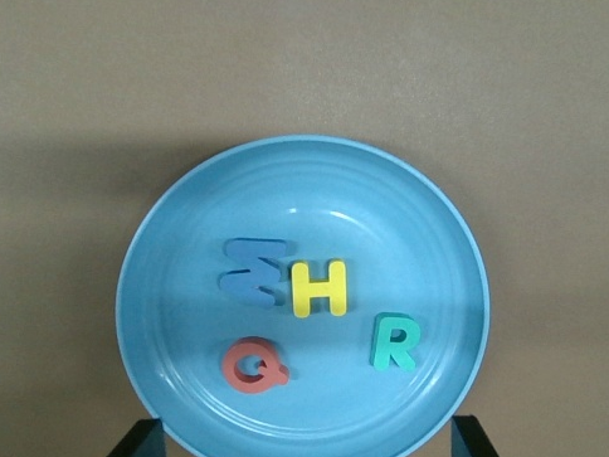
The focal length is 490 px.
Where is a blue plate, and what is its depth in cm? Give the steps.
Pixel: (176, 258)
Opposite edges: (116, 310), (488, 310)
Span in pixels = 488 - 116 = 372 px
Real span ~ 19.6 cm
Distance from the camera = focal length * real span / span in pixels = 490 * 19.6 / 372 = 25.8 cm
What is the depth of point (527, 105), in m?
0.267
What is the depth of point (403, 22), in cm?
25.3
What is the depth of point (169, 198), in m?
0.238
